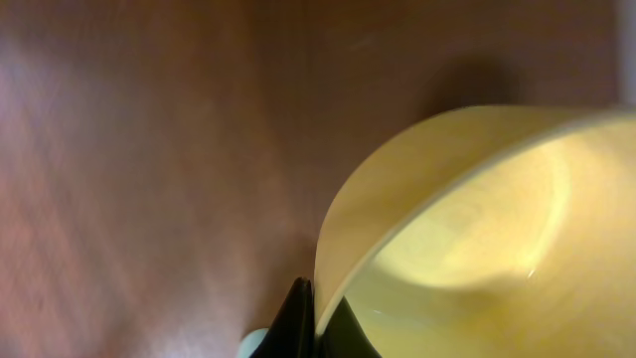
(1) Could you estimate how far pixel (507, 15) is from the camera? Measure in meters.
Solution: 0.340m
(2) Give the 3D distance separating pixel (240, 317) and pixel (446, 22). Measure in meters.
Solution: 0.376m
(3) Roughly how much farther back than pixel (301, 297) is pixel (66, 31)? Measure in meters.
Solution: 0.194m
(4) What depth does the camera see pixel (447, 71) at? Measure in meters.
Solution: 0.338m
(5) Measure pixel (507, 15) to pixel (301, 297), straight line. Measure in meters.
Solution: 0.390m
